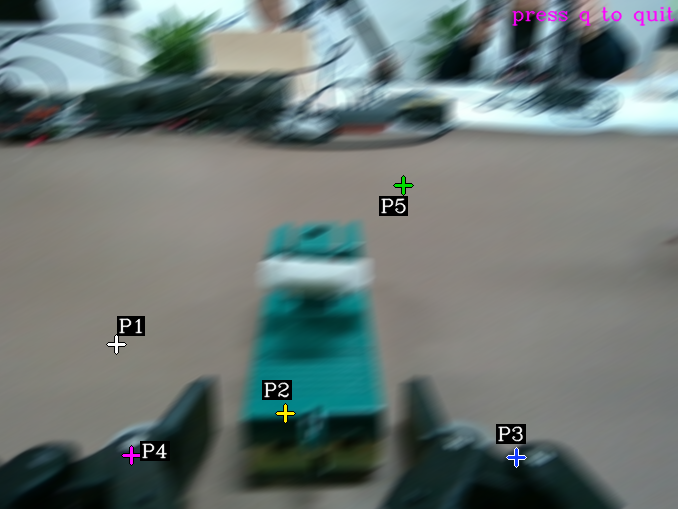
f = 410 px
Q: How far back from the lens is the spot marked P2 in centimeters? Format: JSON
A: {"estimate_cm": 12.5}
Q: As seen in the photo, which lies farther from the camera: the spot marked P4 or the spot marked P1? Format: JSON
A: {"estimate": "spot marked P1"}
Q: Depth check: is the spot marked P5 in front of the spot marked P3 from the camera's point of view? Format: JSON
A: {"estimate": false}
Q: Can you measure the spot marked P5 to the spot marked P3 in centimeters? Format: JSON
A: {"estimate_cm": 31.8}
